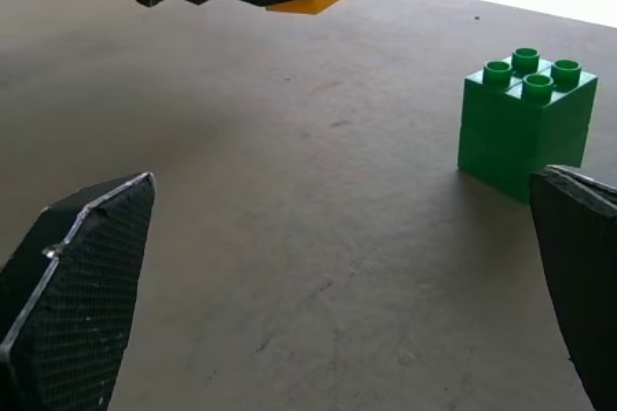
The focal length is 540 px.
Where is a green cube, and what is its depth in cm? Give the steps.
Location: (522, 120)
Opposite edges: (509, 193), (536, 52)
Apparent size = sqrt((536 - 509)**2 + (193 - 52)**2) = 144 px
Real size ~ 5.0 cm
Distance from the camera = focal length * real size / apparent size = 540 * 5.0 / 144 = 18.8 cm
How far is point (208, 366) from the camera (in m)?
0.143
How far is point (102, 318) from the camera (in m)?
0.077
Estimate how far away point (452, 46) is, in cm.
29.7
